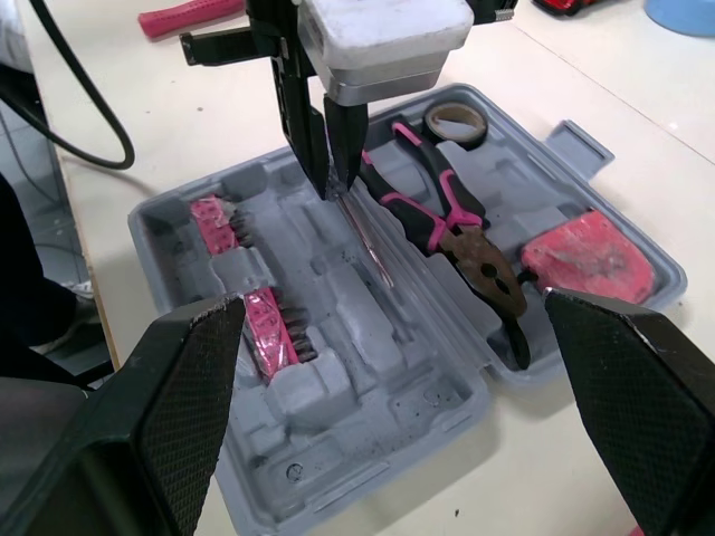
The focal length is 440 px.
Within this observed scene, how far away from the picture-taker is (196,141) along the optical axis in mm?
320

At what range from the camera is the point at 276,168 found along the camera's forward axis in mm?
278

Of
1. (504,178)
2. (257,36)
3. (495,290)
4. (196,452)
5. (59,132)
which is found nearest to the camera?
(196,452)

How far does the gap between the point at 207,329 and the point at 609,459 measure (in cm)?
7.6

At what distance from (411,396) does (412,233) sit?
9.1cm

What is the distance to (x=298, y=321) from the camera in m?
0.226

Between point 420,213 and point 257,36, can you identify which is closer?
point 257,36

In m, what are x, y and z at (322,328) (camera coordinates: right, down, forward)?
(-0.019, 0.030, 0.225)

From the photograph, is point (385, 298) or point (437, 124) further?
point (437, 124)

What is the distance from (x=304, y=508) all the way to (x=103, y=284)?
177 millimetres

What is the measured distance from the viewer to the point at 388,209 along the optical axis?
258 millimetres

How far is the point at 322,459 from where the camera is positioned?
183 mm

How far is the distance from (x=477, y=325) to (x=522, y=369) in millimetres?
29

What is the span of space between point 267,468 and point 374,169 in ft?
0.591

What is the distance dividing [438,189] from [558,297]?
176 millimetres

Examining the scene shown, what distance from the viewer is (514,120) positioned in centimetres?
31.9

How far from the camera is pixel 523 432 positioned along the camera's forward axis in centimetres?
19.7

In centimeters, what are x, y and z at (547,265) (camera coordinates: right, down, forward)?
(9.8, -0.3, 22.6)

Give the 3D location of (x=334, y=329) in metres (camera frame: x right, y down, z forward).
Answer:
(-0.013, 0.030, 0.225)

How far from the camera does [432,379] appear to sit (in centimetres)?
20.9

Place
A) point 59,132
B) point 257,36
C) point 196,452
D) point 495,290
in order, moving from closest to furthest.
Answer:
point 196,452, point 257,36, point 495,290, point 59,132

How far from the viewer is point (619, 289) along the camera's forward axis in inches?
8.56

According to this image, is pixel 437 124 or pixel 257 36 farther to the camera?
pixel 437 124
